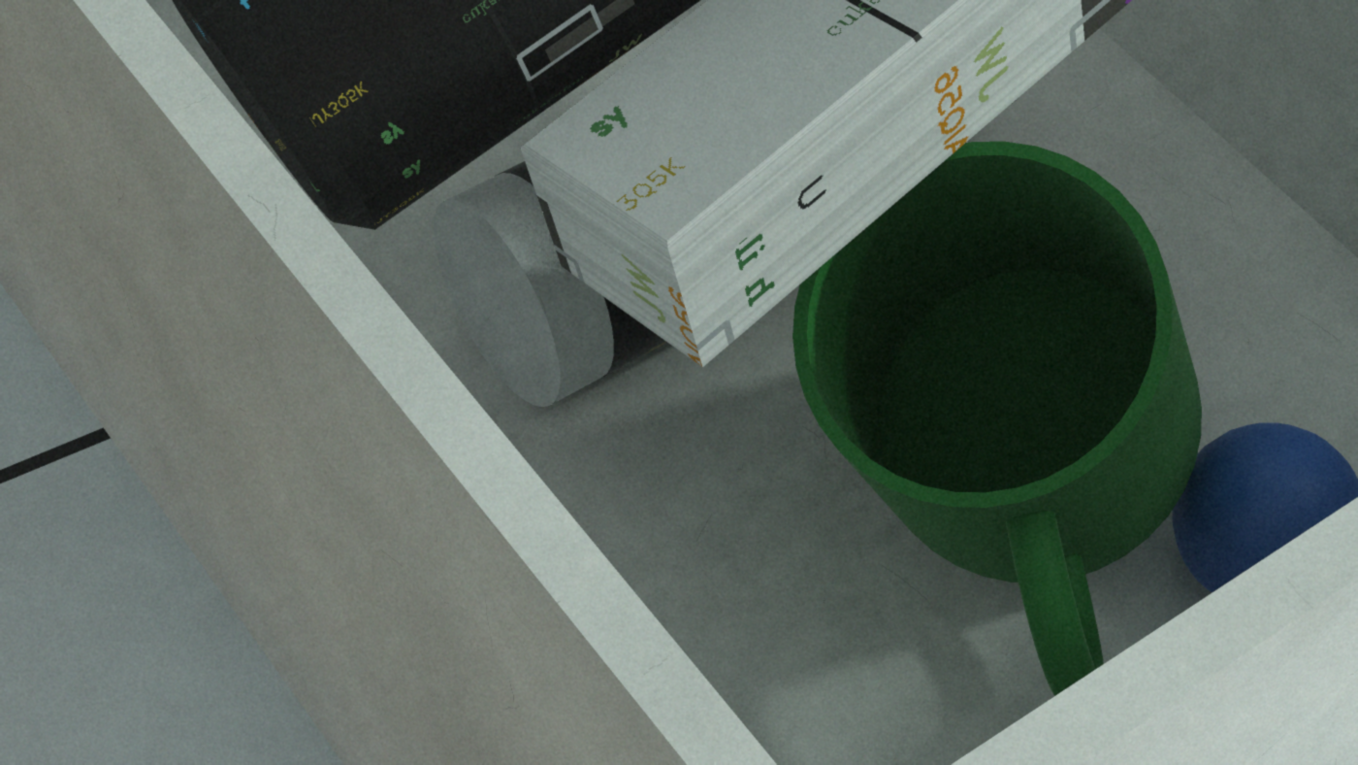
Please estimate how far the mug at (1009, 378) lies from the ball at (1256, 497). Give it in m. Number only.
0.063

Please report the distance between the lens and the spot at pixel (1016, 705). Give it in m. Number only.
0.550

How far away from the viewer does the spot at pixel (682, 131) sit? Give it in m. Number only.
0.468

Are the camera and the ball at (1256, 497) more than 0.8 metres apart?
No

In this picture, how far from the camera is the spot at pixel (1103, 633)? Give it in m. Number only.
0.563

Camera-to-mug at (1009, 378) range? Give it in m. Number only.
0.567

